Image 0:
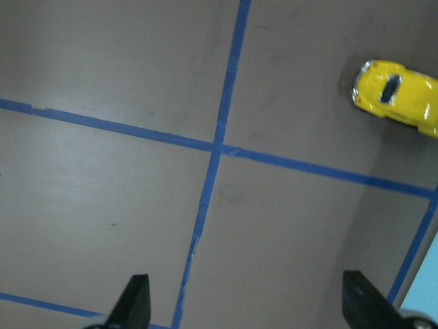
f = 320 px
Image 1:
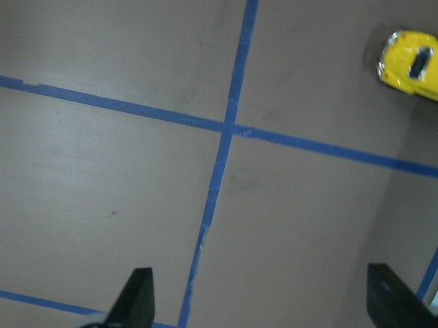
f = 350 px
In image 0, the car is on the right.
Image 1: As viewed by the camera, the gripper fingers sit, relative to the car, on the left.
